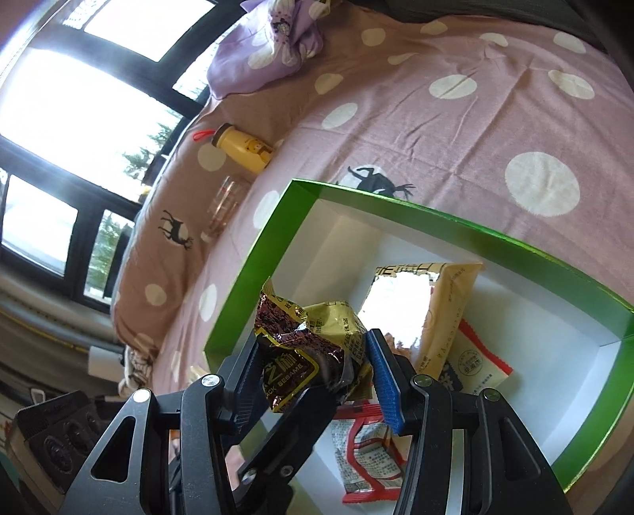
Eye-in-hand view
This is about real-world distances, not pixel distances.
The straight-line distance between the point at (x=221, y=239) and the point at (x=460, y=416) is fifty centimetres.
From the viewpoint of this photo, the point at (x=410, y=255) is nineteen centimetres away.
Checking the point at (x=153, y=448) against the point at (x=480, y=211), the one with less depth is the point at (x=153, y=448).
